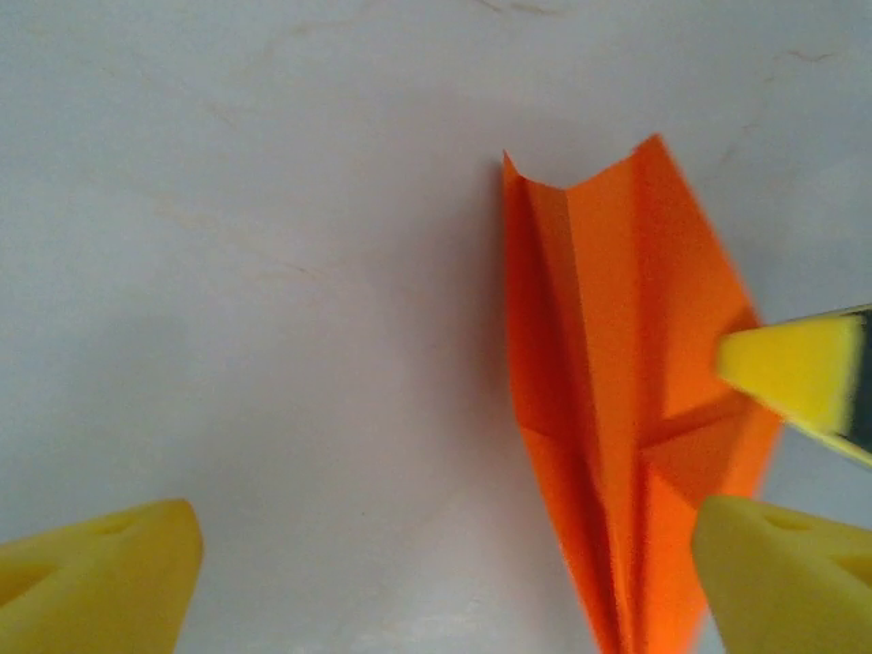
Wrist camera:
### Can you confirm the plane at pixel (613,383) lies to the right of the end effector?
A) Yes B) No
A

### How far forward until the jaws are level with the plane at pixel (613,383)?
A) 7.1 centimeters B) 70.7 centimeters C) 32.9 centimeters D) 15.3 centimeters
A

